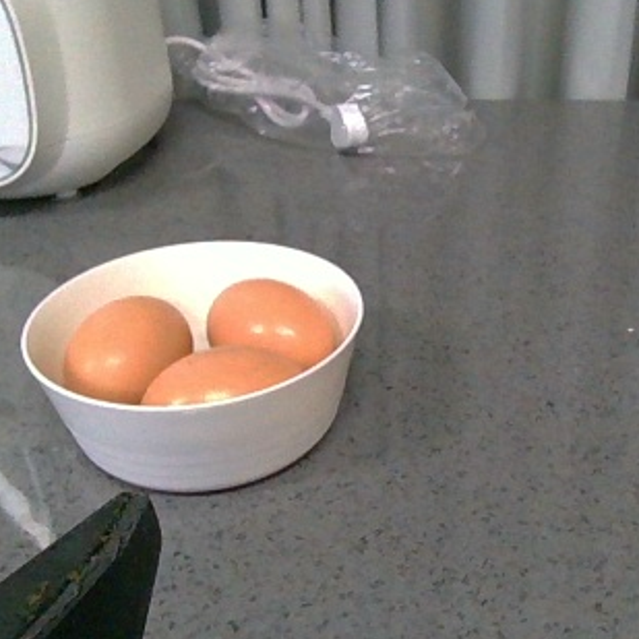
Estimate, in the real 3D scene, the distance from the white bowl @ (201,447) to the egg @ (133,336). 0.058 m
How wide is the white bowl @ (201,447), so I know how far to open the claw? 0.104 m
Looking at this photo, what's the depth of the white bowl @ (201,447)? 0.255 m
